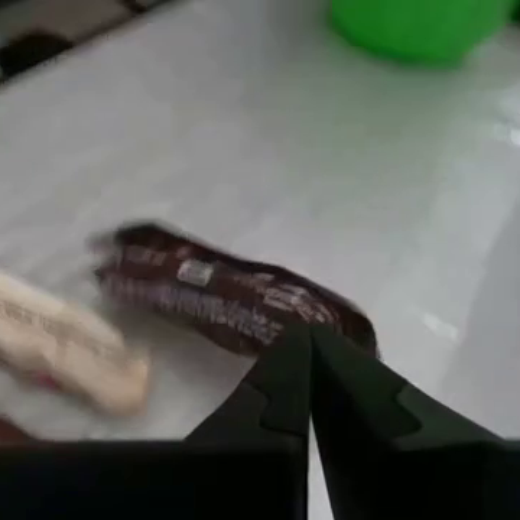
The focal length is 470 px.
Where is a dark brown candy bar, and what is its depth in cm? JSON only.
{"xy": [239, 296], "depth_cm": 14.0}
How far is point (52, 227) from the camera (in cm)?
18.1
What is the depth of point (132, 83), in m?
0.24
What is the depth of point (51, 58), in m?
0.25
